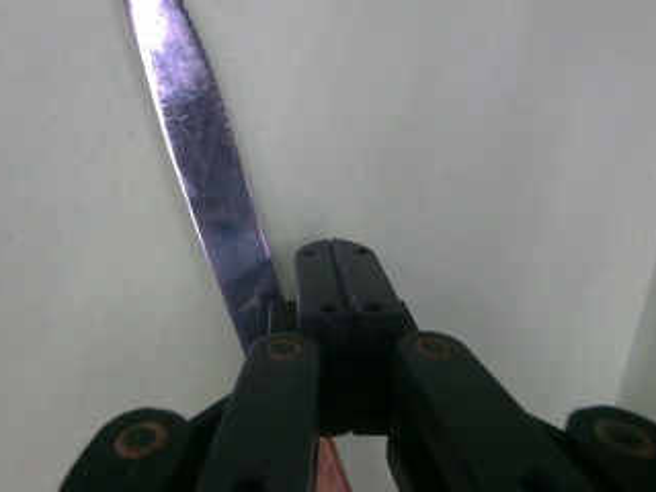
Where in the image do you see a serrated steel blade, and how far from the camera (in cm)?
(199, 134), 9.6 cm

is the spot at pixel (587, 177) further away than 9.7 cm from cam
Yep

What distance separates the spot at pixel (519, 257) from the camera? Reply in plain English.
The spot at pixel (519, 257) appears at a camera distance of 13.2 cm.

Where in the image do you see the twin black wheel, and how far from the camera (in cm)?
I don't see the twin black wheel anywhere in the frame.

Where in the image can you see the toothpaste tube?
This image doesn't seem to have a toothpaste tube in it.

